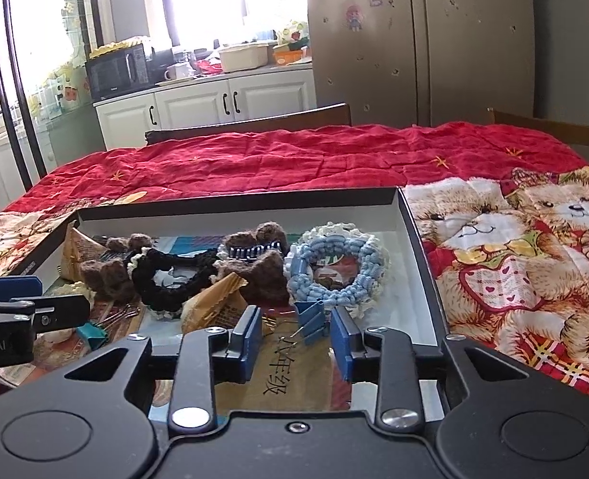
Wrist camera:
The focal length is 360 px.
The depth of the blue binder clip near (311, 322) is 193 millimeters.
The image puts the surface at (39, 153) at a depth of 1530 millimeters.
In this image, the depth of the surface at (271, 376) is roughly 179 millimeters.
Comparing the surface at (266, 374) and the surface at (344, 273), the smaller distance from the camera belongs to the surface at (266, 374).
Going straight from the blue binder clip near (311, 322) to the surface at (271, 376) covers 37 millimeters.
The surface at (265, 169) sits 443 millimeters from the camera.
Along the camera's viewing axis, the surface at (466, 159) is 399 millimeters out.
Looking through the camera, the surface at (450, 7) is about 1017 millimeters away.
